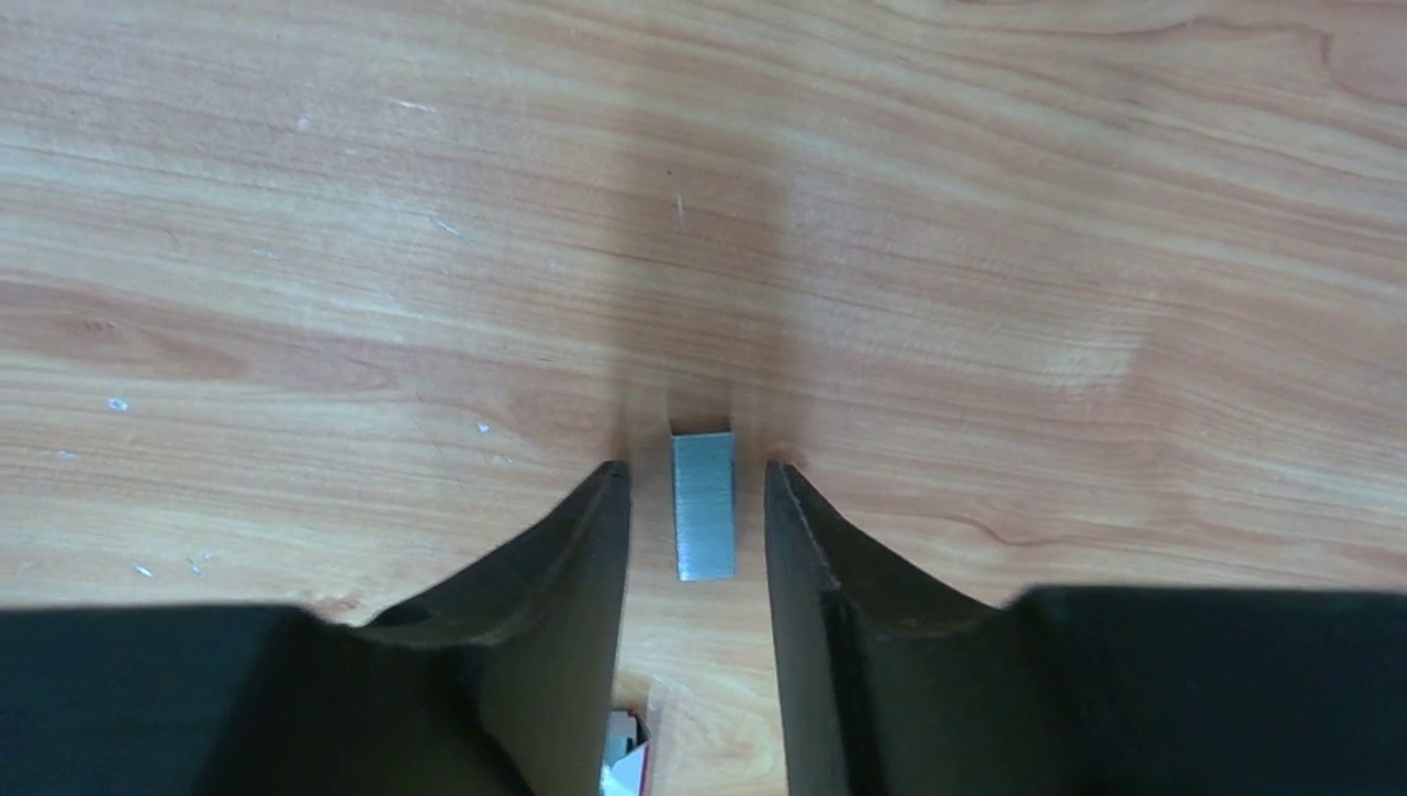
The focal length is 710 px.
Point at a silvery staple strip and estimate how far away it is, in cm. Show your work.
Pixel: (705, 504)
Edge pixels: (674, 505), (734, 505)
Apparent size = 734 - 674 = 60 px
Actual size ≈ 1.3 cm
Distance = focal length · actual size / apparent size = 710 · 1.3 / 60 = 15.4 cm
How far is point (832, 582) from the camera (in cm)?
8.3
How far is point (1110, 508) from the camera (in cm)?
16.6
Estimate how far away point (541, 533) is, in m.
0.103
